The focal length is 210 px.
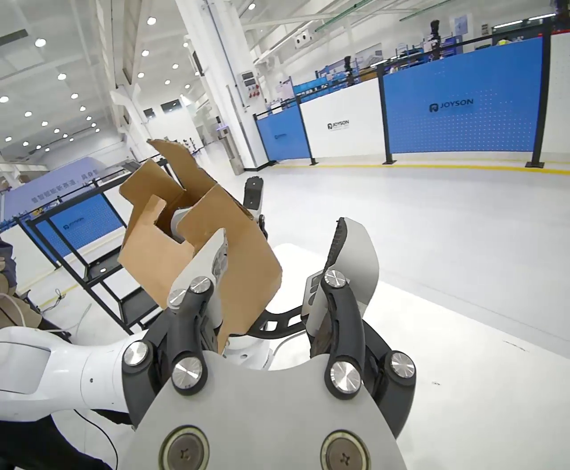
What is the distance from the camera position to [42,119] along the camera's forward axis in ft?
15.890

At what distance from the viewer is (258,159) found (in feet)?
14.752

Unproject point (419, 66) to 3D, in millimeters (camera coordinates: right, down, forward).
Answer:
(1574, -1769, 2076)

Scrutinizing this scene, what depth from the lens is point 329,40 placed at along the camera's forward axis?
4.619 m

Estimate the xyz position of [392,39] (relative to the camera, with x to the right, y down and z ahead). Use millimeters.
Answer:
(2493, -3968, 4004)

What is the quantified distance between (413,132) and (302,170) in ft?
6.053

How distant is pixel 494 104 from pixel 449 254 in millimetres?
1744

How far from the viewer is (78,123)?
5.393 metres

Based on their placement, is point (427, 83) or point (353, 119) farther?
point (353, 119)

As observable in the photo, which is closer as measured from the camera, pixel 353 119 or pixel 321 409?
pixel 321 409

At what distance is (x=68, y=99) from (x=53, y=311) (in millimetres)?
5523

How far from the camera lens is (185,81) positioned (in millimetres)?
5456

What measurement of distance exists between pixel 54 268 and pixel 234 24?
5.020m

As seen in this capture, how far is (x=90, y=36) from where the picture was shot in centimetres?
407.0

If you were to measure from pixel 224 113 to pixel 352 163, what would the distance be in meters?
2.673

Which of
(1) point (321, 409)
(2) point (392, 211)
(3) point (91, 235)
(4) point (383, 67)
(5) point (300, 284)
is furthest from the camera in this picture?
(3) point (91, 235)

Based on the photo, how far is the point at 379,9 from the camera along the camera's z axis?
150.02 inches

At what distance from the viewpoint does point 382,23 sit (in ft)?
13.064

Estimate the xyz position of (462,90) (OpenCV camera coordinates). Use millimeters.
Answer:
(1907, -1431, 1927)

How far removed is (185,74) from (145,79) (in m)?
0.963

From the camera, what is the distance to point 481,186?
177.2 cm

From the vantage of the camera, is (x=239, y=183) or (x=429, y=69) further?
(x=239, y=183)

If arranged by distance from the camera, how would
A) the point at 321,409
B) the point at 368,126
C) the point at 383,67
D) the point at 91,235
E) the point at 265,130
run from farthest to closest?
the point at 265,130 → the point at 91,235 → the point at 368,126 → the point at 383,67 → the point at 321,409
